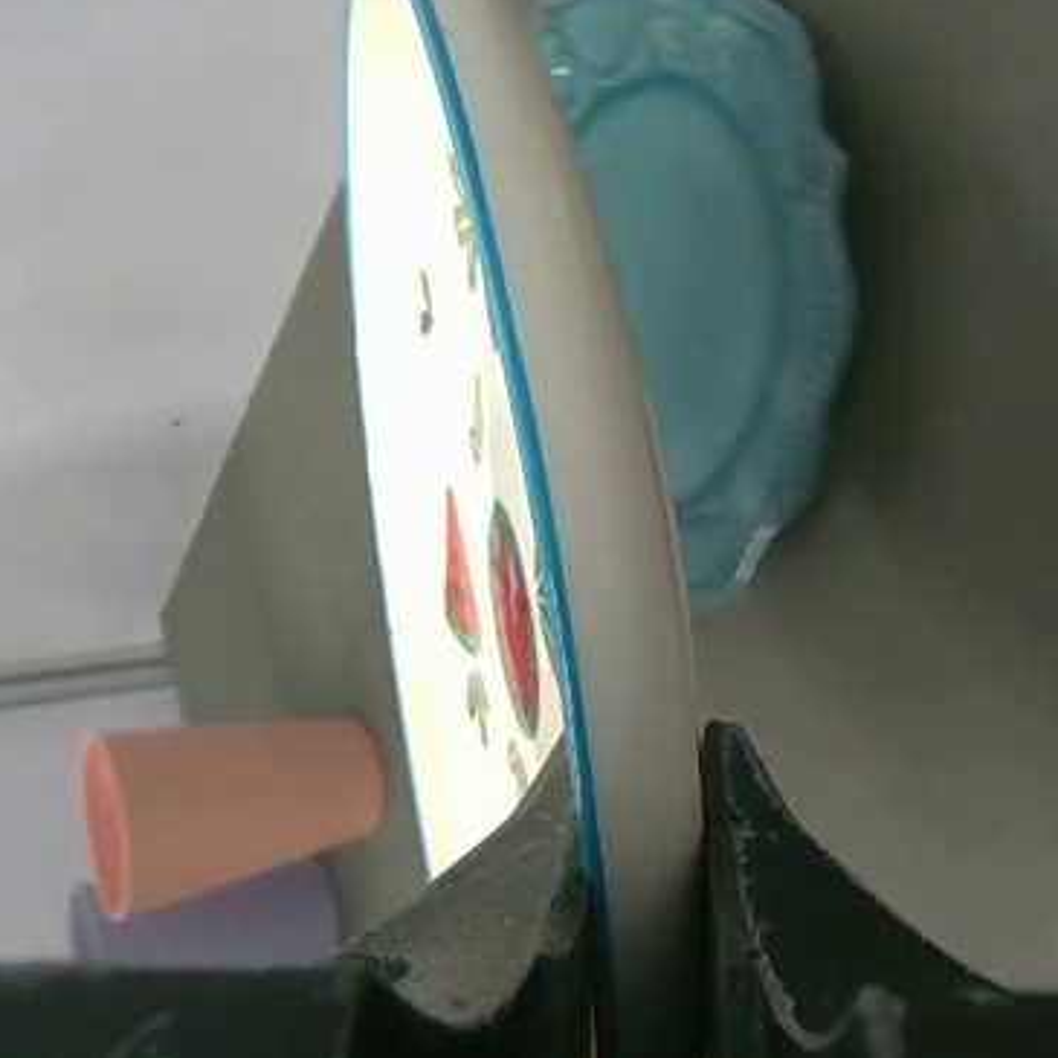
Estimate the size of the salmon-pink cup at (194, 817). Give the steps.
Real size ≈ 14.1 cm
Endpoints: (88, 828), (380, 799)
Apparent size = √((380 − 88)² + (828 − 799)²) = 293 px
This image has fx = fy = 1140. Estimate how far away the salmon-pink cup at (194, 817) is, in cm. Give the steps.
Distance from the camera = focal length × real size ÷ apparent size = 1140 × 14.1 ÷ 293 = 54.9 cm
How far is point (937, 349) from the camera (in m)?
0.28
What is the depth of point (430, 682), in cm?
27.0
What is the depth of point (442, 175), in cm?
20.1
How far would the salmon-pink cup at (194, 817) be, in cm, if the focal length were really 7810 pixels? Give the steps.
Distance from the camera = focal length × real size ÷ apparent size = 7810 × 14.1 ÷ 293 = 375.8 cm
